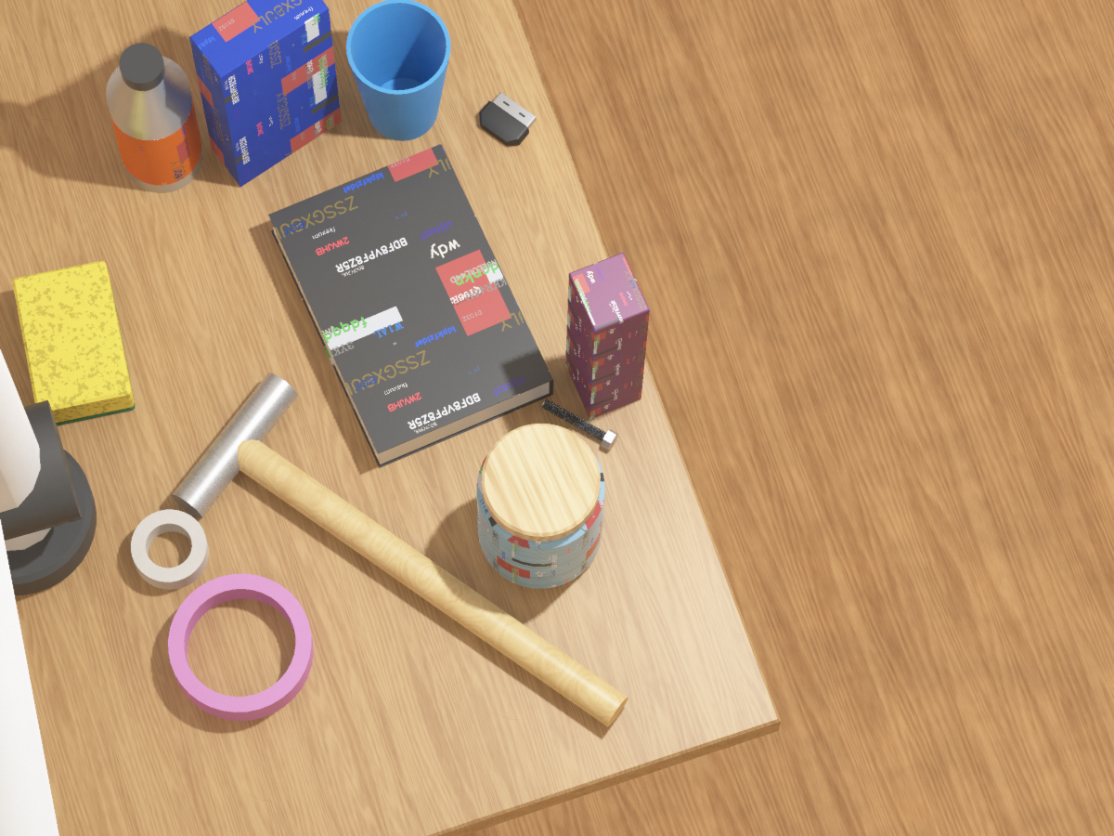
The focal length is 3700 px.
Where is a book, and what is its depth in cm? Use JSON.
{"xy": [410, 306], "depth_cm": 259.0}
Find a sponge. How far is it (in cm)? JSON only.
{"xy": [74, 342], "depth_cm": 257.5}
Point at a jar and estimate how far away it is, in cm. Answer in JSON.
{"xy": [540, 505], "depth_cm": 245.3}
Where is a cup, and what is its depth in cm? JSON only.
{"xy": [399, 66], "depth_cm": 266.2}
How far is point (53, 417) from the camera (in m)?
2.488
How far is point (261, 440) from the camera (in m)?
2.576
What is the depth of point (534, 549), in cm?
246.5
